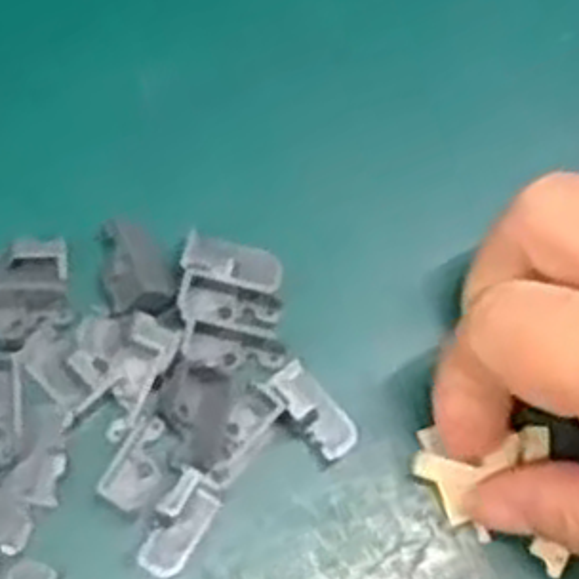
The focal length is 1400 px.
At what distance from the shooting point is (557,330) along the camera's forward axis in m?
0.249

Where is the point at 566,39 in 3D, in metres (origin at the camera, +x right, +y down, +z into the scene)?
(0.063, -0.057, 0.335)

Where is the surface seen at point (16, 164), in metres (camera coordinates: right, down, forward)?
(-0.060, -0.028, 0.308)

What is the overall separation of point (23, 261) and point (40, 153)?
0.098 feet

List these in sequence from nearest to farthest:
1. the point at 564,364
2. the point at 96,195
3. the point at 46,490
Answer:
1. the point at 564,364
2. the point at 46,490
3. the point at 96,195

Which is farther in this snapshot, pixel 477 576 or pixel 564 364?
pixel 477 576

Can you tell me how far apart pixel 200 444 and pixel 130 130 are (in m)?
0.074

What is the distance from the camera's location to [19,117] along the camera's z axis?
31.0cm

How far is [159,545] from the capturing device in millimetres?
280

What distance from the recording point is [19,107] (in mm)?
310

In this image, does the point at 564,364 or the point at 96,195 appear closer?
the point at 564,364

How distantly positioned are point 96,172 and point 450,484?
10.3cm

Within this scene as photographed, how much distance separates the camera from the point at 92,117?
1.026 ft

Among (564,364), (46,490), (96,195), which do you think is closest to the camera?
(564,364)

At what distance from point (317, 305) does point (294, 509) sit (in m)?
0.046

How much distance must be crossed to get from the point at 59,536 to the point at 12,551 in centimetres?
1.0

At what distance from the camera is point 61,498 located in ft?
0.920

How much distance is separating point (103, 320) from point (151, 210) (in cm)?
3.1

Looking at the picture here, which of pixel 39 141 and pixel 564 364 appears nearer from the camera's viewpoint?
pixel 564 364

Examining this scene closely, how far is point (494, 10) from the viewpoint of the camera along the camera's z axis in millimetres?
336

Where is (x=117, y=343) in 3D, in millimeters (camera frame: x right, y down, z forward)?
(-36, 11, 291)

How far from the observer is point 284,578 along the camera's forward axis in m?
0.284

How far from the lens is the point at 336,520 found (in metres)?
0.289
